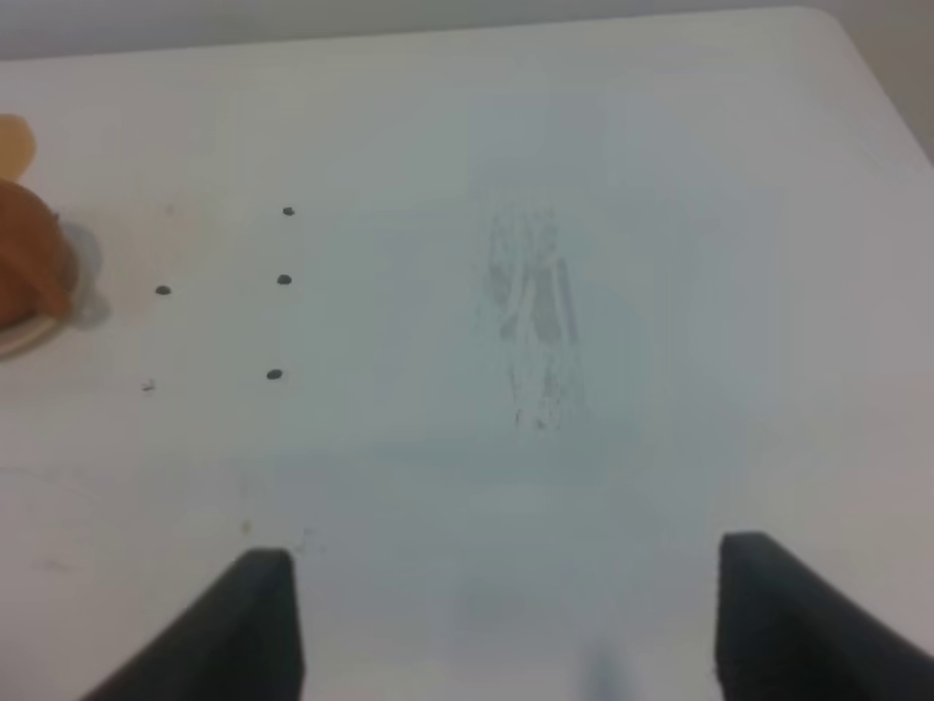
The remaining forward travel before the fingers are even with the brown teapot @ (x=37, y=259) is 0.36 m.
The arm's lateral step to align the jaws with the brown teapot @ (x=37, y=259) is 0.22 m left.
